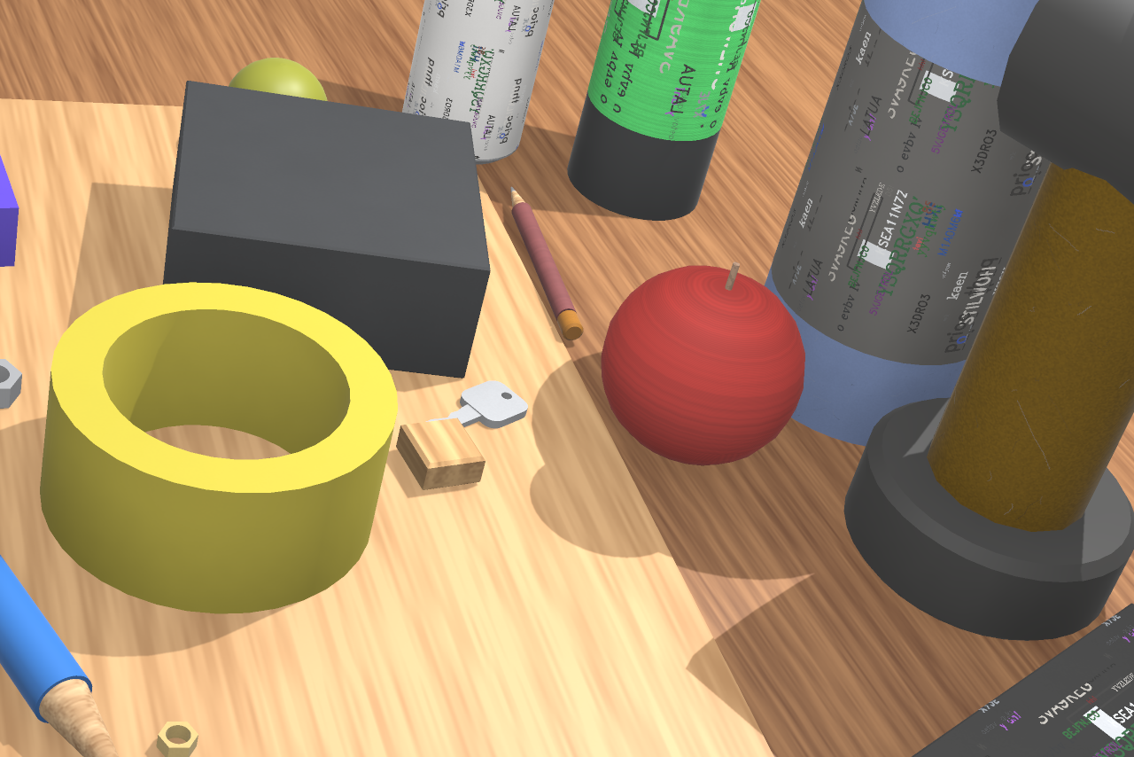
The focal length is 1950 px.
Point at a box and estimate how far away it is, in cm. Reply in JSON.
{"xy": [336, 216], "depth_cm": 69.0}
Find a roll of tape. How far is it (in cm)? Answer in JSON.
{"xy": [201, 504], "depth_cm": 56.2}
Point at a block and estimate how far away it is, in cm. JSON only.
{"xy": [440, 454], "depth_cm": 65.5}
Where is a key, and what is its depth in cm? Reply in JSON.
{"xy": [489, 406], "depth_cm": 69.8}
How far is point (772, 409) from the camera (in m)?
0.671
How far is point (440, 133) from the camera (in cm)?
75.5
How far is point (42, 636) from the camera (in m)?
0.541
